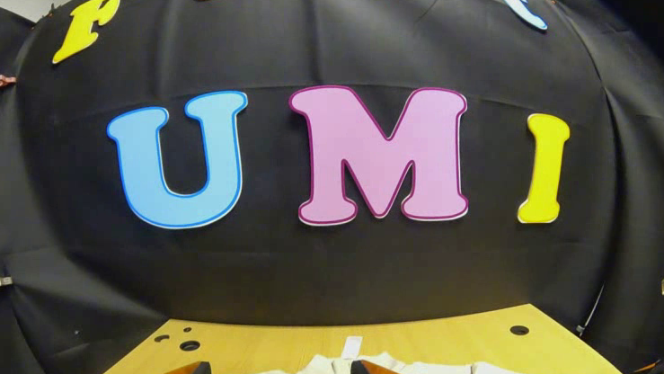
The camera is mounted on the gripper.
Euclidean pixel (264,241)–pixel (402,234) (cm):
30.5
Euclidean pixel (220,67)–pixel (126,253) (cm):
57.4
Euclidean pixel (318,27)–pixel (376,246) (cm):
56.3
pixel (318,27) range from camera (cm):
54.2
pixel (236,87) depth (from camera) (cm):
55.4
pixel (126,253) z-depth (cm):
58.7
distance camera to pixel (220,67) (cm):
54.5
